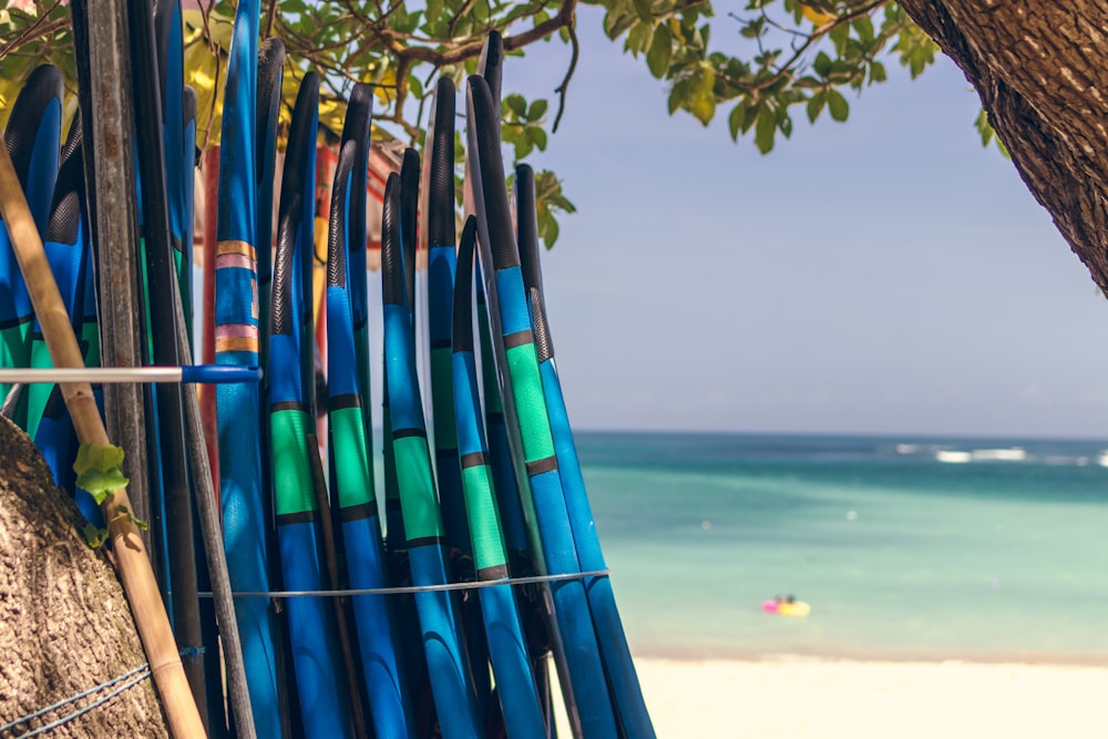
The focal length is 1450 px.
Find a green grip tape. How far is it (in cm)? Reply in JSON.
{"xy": [530, 402], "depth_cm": 306.7}
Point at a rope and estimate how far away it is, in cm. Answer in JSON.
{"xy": [420, 586], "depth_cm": 297.2}
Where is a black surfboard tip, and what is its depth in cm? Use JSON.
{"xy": [293, 201], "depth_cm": 316.0}
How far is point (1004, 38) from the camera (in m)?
2.605
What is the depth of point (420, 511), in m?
3.062
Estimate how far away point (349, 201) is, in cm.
321.7
